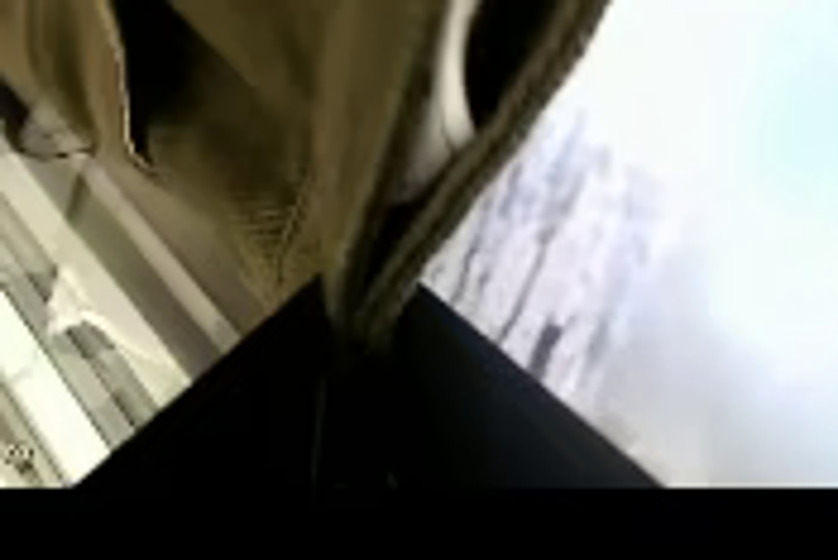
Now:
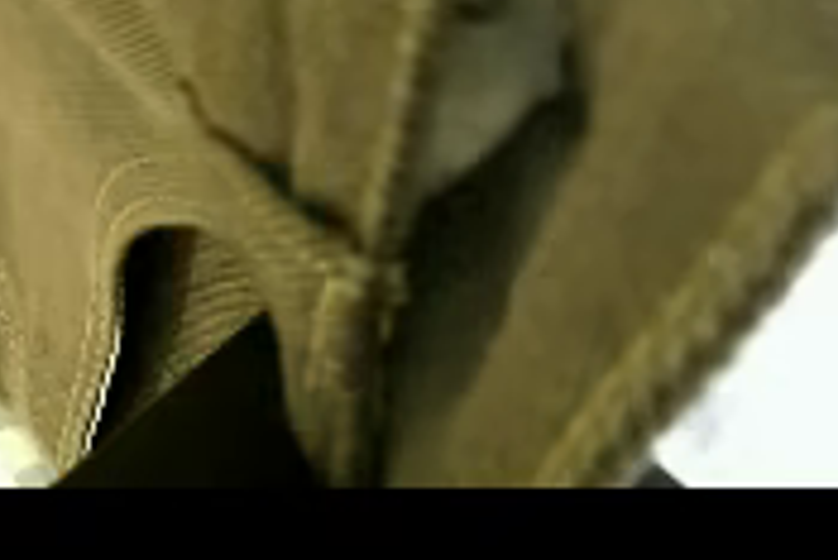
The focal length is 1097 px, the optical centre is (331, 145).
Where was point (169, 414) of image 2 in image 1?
on the gripper
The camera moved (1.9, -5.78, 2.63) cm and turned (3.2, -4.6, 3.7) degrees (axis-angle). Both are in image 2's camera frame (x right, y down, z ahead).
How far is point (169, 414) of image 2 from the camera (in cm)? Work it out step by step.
In image 1: it moves with the camera, so can't triangulate
Estimated depth ≈ 11.7 cm
